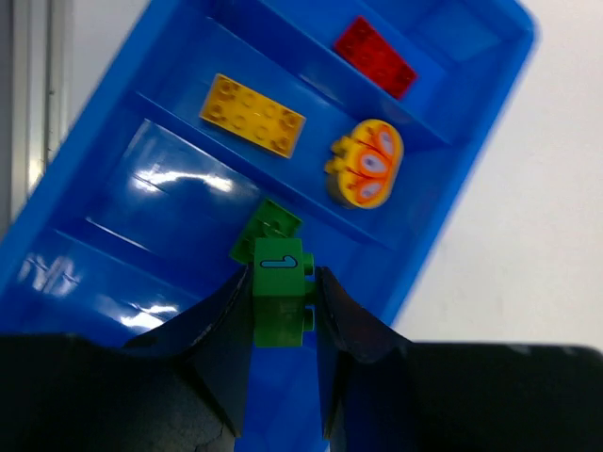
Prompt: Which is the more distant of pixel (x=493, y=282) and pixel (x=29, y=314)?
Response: pixel (x=493, y=282)

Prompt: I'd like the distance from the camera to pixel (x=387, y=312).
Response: 0.222 m

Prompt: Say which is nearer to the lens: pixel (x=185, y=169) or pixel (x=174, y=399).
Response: pixel (x=174, y=399)

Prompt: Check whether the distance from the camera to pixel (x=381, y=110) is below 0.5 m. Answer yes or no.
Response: yes

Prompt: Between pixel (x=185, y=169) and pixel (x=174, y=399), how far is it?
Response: 0.218 m

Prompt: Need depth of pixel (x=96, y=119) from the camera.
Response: 0.166 m

